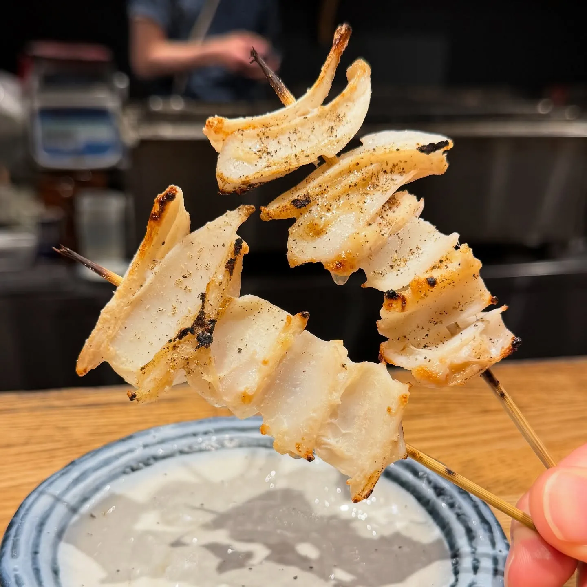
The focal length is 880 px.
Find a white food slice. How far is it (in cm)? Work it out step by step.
Position in the image: (173, 306)
Endpoints: (122, 375), (249, 206)
Apparent size = sqrt((249 - 122)**2 + (375 - 206)**2) = 211 px
Real size ~ 4.7 cm
Distance from the camera = focal length * real size / apparent size = 880 * 4.7 / 211 = 19.6 cm
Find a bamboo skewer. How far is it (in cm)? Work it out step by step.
Position in the image: (410, 449)
Endpoints: (54, 249), (533, 527)
Apparent size = sqrt((533 - 54)**2 + (527 - 249)**2) = 554 px
Real size ~ 12.3 cm
Distance from the camera = focal length * real size / apparent size = 880 * 12.3 / 554 = 19.5 cm
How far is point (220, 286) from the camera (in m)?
0.20
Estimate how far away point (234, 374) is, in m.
0.20
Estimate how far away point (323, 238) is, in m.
0.20
